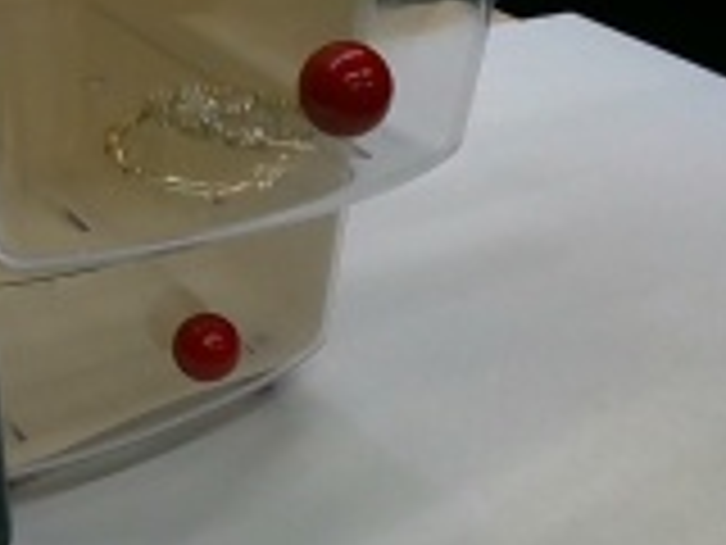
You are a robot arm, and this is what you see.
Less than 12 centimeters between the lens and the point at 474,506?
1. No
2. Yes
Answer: 1. No
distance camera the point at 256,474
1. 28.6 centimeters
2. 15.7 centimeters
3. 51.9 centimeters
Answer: 1. 28.6 centimeters
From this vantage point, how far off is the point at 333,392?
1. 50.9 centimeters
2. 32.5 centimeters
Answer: 2. 32.5 centimeters
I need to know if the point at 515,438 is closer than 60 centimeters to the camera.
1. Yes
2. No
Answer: 1. Yes
